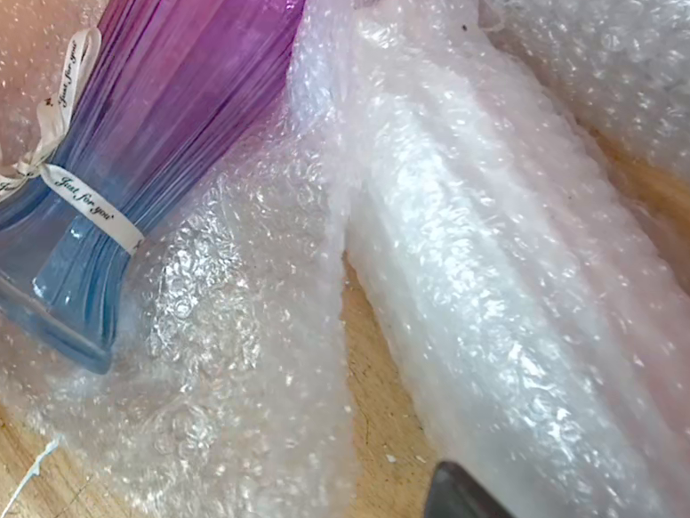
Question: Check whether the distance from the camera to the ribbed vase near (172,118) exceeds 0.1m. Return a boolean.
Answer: true

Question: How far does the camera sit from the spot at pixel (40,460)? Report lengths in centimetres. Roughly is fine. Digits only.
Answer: 28

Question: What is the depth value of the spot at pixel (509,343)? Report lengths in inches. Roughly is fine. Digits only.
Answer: 8

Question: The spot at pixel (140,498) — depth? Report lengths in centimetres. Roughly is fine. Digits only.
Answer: 27

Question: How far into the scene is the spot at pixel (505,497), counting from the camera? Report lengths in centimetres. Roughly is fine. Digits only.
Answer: 20

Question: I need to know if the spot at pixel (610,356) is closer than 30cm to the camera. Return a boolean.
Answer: true

